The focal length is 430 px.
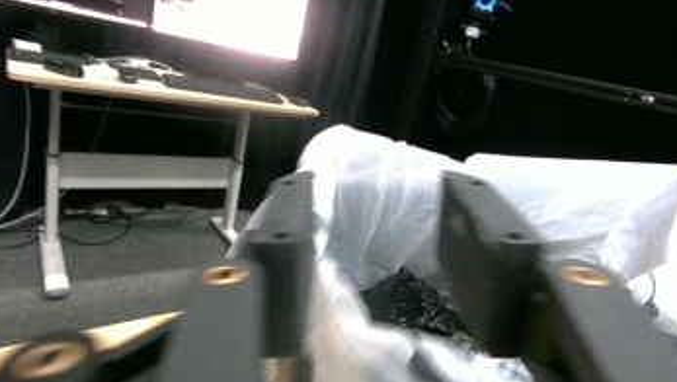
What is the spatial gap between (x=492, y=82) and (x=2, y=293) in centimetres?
169.7

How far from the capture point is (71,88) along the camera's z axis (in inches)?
46.66

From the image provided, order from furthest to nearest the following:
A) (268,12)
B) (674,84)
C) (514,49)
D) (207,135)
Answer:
(207,135)
(268,12)
(514,49)
(674,84)

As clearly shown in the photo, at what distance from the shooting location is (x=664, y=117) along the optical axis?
95.8 cm

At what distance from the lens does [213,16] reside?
1.661 meters

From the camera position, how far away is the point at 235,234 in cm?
200.2

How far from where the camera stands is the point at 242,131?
1922mm

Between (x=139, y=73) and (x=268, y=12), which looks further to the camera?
(x=268, y=12)

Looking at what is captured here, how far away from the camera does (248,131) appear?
219.5 cm

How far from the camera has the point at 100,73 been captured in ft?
4.212

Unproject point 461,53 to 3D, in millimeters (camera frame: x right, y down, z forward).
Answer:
(407, -456, 1394)

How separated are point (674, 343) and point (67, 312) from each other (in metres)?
1.605

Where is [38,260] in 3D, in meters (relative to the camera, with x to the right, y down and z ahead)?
(-1.101, 0.254, 1.538)

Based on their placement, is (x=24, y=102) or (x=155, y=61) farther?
(x=155, y=61)

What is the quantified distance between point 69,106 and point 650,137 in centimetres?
185.2

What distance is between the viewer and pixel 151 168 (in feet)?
5.900

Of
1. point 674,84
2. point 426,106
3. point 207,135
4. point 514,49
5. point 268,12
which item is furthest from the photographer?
point 207,135

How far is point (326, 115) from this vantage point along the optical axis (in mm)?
1818

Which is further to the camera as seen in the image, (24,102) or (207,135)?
(207,135)

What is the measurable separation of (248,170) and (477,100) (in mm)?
1305

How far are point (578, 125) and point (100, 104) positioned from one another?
1724 mm

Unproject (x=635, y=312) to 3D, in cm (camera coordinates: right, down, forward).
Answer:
(4.3, 1.8, 6.1)

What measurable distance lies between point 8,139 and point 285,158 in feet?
4.089
